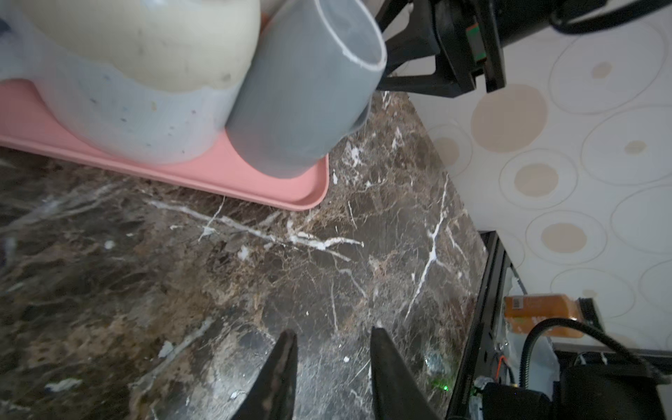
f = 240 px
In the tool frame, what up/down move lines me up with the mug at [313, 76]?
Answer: The up/down offset of the mug at [313, 76] from the tool axis, in the gripper frame, is 3.6 inches up.
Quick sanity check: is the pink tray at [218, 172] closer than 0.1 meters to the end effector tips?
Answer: no
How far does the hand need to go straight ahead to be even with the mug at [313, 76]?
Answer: It's 2.7 inches.
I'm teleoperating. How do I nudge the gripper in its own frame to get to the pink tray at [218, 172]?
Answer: Move 3.1 inches to the left, 1.4 inches up and 3.8 inches forward.
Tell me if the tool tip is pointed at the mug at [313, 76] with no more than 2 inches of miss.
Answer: no
